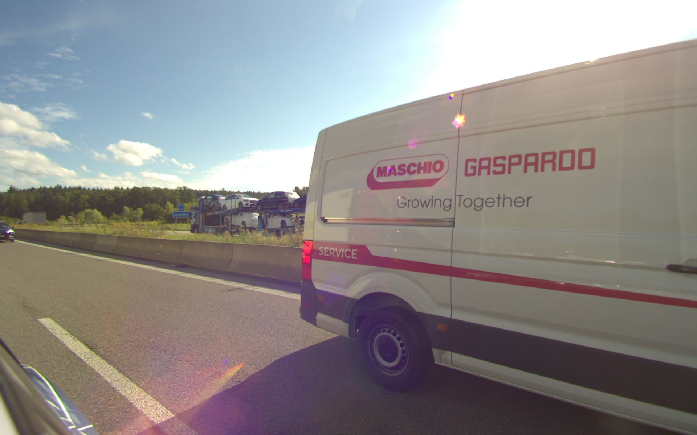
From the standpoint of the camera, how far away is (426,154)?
305 centimetres

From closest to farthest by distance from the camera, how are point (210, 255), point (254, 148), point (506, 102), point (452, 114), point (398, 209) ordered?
point (506, 102)
point (452, 114)
point (398, 209)
point (254, 148)
point (210, 255)

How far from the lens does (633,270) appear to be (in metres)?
2.09

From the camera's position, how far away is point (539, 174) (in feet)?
8.10

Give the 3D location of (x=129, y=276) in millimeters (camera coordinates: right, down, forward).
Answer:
(-6160, 1693, 10452)

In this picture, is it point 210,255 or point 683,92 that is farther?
point 210,255

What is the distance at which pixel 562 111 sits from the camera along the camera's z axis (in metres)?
2.43

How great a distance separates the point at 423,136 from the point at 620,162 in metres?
1.40

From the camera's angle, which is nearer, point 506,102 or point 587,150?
point 587,150

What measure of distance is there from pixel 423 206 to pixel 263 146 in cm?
251

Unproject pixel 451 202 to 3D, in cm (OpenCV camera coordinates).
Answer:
(86, -10, 288)

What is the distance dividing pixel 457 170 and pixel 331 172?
136cm

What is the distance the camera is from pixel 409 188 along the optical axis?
3.14 metres

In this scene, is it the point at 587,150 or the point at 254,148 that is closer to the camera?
the point at 587,150

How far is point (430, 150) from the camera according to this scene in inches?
119

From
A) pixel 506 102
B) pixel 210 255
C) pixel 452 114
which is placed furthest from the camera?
pixel 210 255

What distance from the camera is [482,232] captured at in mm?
2676

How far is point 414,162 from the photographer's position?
3131 millimetres

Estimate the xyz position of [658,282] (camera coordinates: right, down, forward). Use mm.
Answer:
(1745, 359, 2003)

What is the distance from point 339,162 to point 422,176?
0.98 metres

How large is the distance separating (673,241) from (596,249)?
0.35 m

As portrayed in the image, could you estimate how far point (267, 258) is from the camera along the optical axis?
996 centimetres

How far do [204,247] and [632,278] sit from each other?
39.7 feet
